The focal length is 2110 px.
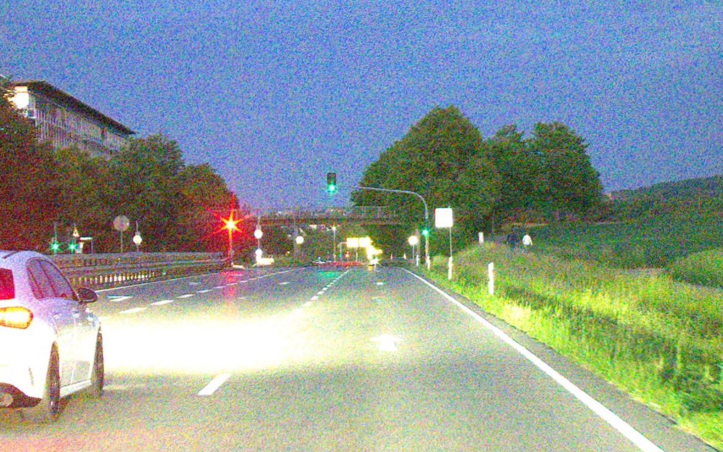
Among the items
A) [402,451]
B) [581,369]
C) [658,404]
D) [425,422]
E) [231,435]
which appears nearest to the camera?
[402,451]

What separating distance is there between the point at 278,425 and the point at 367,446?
1786 mm

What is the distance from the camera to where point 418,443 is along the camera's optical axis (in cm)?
1537

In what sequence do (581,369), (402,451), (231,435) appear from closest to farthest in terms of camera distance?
(402,451) → (231,435) → (581,369)

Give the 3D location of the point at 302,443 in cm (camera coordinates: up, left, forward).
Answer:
(-158, 43, 1544)

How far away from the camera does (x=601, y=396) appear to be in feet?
64.8

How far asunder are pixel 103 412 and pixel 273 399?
2.17m

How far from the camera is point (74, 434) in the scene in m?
15.9

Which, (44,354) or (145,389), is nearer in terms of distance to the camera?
(44,354)

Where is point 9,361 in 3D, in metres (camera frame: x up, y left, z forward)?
(-0.99, 2.57, 15.42)

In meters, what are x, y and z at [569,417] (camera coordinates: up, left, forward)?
(-1.60, -1.75, 17.71)

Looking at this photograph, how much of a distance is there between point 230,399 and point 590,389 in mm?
3722

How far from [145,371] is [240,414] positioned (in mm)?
5577

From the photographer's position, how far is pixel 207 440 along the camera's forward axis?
612 inches

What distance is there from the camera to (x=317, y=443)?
15555 millimetres

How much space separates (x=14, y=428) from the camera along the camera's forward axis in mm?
16348

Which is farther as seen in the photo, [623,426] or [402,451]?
[623,426]

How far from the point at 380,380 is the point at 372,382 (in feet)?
2.35

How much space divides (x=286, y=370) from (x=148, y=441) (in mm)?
8176

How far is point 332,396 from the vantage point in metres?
19.7

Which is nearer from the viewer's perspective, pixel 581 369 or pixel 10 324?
pixel 10 324

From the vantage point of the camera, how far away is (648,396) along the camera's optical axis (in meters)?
19.9

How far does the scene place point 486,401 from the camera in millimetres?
19346
